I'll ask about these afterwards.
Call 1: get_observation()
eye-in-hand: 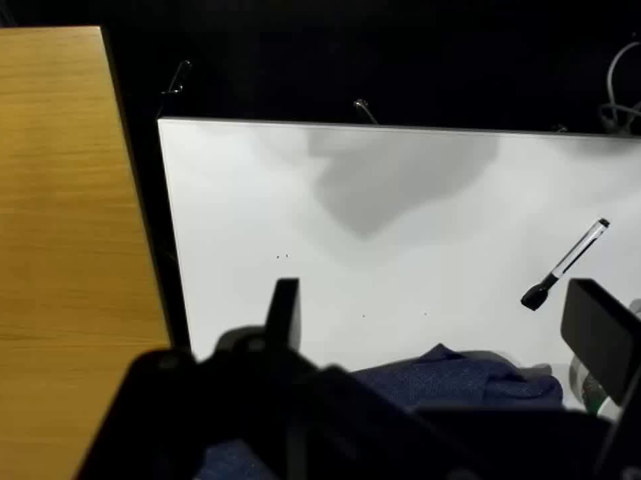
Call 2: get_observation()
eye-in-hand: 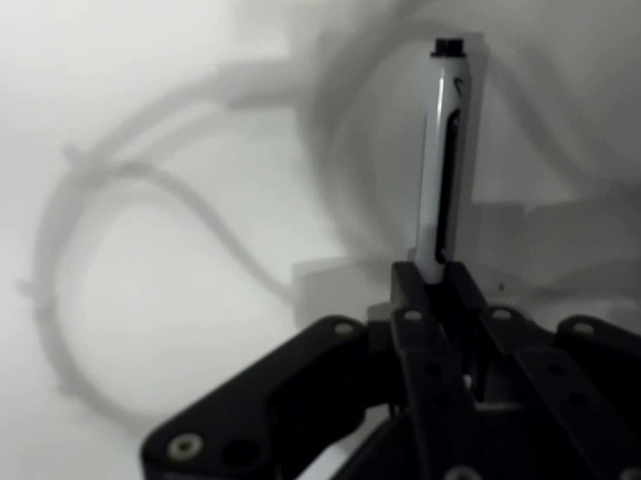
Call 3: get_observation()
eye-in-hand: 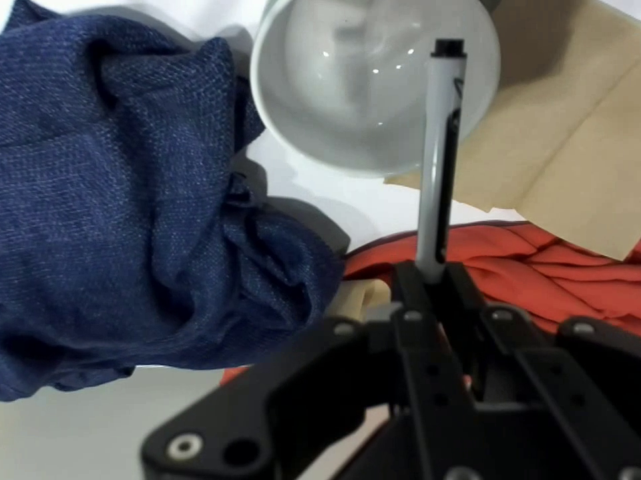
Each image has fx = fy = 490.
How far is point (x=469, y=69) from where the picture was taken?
Roughly 23.2cm
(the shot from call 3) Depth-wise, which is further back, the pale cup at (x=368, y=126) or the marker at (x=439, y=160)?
The pale cup
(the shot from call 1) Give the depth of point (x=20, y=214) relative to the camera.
Roughly 56.9cm
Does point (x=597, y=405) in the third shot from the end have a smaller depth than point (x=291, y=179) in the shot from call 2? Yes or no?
No
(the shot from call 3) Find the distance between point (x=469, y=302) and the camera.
Roughly 13.7cm
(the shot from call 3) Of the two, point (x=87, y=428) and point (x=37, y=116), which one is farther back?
Point (x=87, y=428)
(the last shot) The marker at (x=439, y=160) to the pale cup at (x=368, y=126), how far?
Roughly 17.5cm
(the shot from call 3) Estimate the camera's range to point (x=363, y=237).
Roughly 46.1cm
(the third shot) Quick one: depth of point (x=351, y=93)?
Roughly 31.6cm
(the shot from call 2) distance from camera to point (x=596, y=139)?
Roughly 15.5cm
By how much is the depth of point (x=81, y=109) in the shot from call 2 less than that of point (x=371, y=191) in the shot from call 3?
24.9cm
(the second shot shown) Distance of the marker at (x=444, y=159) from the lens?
Roughly 15.3cm
